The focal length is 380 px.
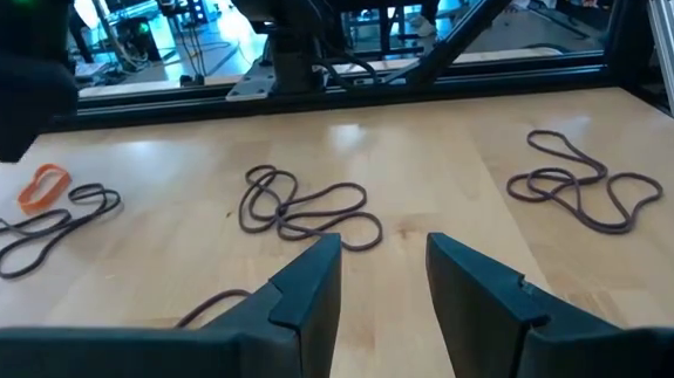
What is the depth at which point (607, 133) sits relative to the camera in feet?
1.06

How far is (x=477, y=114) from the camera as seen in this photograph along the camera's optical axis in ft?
1.27

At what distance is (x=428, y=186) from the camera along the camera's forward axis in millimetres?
289

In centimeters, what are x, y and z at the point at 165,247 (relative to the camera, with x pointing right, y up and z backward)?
(-11.8, -4.0, -26.5)

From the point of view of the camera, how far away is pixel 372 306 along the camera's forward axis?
0.20m

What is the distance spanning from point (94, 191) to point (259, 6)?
0.772 feet

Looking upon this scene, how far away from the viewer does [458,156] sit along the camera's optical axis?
0.32 meters

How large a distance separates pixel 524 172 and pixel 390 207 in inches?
4.38

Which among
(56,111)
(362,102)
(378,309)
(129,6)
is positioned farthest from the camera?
(129,6)

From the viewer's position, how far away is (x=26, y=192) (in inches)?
13.85

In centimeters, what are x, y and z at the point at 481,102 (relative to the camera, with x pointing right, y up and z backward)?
(15.9, 9.6, -41.1)

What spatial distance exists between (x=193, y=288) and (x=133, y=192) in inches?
5.93

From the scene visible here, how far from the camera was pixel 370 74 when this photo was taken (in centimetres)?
44.3

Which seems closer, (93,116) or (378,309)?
(378,309)

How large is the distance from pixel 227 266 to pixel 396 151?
7.04 inches

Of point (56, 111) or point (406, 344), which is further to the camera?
point (56, 111)

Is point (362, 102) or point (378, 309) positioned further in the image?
point (362, 102)

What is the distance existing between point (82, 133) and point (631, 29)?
62.4 cm

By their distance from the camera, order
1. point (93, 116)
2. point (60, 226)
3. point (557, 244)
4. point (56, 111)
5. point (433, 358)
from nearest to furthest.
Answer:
1. point (433, 358)
2. point (557, 244)
3. point (56, 111)
4. point (60, 226)
5. point (93, 116)

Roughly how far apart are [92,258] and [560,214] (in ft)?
1.04

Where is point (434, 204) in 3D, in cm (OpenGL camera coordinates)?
(7.0, -1.1, -26.9)

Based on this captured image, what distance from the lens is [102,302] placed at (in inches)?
8.99

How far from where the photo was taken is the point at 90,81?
346.9 centimetres
